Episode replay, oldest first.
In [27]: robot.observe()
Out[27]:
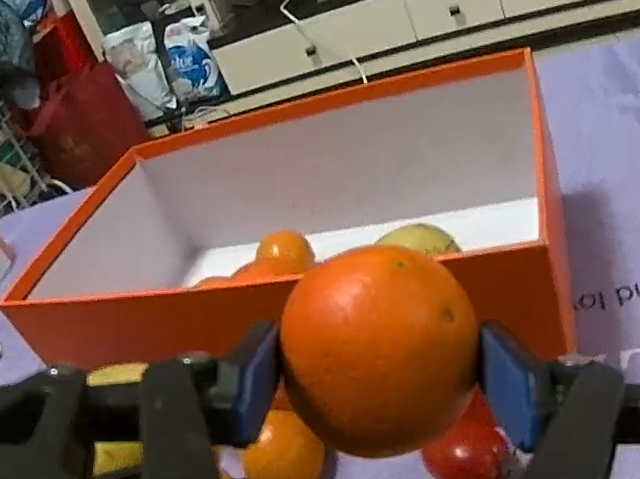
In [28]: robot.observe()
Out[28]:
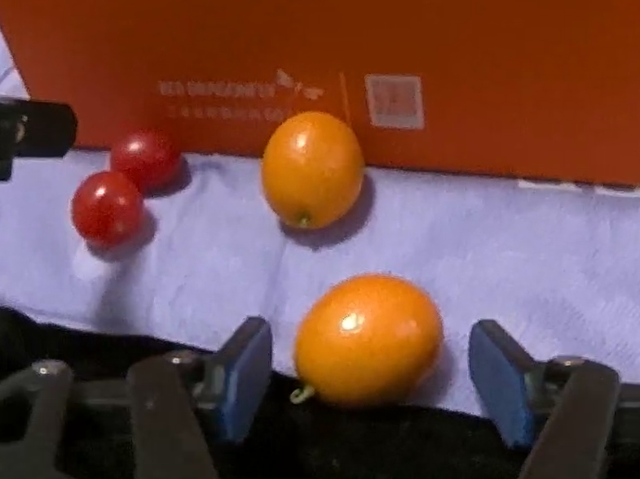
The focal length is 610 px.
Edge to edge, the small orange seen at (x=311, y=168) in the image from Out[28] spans 3.6 centimeters.
